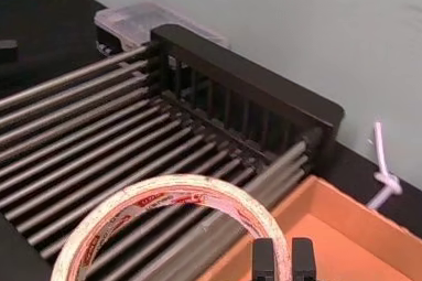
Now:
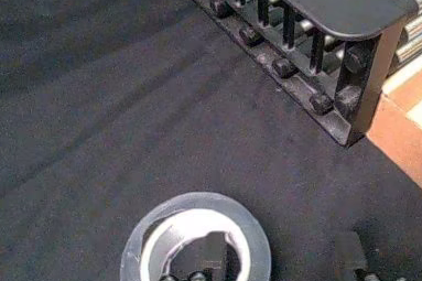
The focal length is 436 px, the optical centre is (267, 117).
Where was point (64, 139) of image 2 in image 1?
out of view
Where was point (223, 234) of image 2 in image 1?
out of view
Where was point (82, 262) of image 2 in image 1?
out of view
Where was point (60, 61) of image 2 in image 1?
out of view
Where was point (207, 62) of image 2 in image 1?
out of view
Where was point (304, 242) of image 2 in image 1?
out of view
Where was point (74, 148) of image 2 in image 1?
out of view
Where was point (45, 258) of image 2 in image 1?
out of view
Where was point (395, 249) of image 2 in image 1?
out of view
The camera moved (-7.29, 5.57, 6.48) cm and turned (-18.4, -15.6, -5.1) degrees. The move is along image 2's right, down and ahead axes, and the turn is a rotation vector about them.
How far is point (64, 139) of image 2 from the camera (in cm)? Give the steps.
Match in image 1: out of view, so can't triangulate
Depth ≈ 23.1 cm
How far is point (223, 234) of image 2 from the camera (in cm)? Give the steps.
Match in image 1: out of view, so can't triangulate
Depth ≈ 17.5 cm
